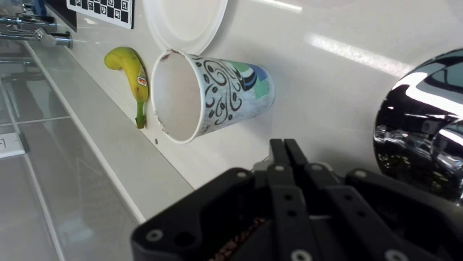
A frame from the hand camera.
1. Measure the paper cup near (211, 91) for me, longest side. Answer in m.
0.117 metres
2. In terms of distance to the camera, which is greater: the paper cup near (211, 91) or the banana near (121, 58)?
the banana
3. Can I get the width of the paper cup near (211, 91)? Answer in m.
0.068 metres
